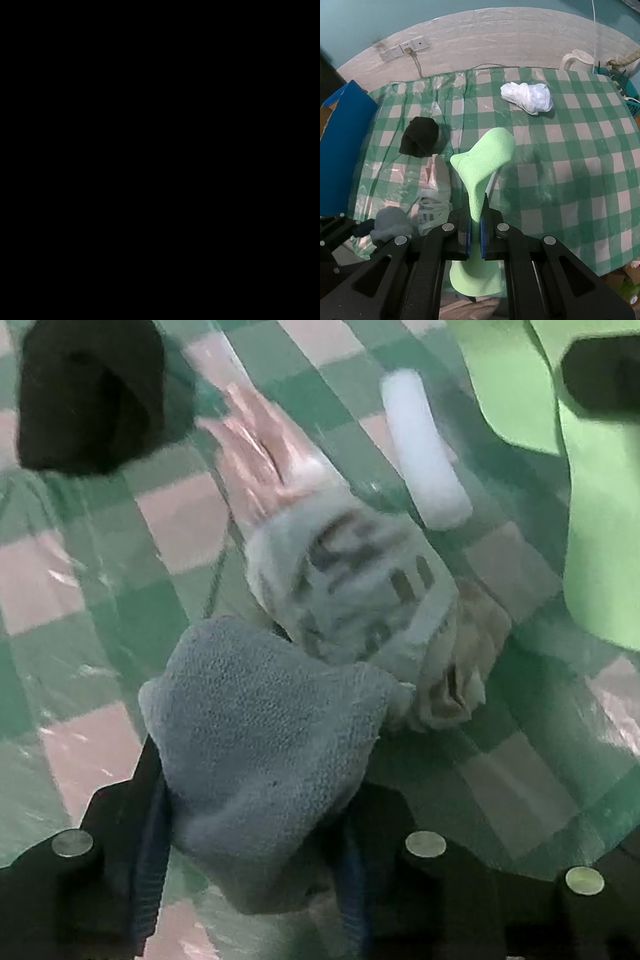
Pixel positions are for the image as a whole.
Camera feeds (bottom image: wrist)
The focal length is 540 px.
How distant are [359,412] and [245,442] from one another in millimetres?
81

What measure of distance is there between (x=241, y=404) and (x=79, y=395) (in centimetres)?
5.3

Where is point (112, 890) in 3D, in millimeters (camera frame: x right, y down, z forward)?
(-30, 38, 70)

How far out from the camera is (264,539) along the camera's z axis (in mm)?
153

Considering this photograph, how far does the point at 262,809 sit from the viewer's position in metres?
0.088

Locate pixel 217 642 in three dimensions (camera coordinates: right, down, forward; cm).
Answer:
(-1.9, 0.1, 10.1)

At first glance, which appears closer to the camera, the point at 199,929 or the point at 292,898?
the point at 292,898

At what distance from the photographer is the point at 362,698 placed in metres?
0.096

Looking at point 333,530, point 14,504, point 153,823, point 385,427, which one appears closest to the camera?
point 153,823

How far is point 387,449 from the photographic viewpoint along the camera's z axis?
0.213 metres

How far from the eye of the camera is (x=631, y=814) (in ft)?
0.505

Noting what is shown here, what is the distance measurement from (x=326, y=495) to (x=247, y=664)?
0.069m

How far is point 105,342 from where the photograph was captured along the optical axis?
14.7 centimetres

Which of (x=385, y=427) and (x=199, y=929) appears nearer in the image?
(x=199, y=929)

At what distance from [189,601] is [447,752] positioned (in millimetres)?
100

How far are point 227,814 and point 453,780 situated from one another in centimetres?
9.7

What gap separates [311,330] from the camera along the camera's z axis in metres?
0.224

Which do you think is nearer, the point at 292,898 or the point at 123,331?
the point at 292,898

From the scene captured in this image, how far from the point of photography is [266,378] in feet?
0.697

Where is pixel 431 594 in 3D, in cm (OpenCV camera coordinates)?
(2.9, -1.1, 13.7)

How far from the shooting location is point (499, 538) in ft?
0.673

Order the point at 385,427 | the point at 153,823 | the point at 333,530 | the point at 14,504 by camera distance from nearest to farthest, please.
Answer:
the point at 153,823 < the point at 333,530 < the point at 14,504 < the point at 385,427

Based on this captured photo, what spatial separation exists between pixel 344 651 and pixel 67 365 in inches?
4.82
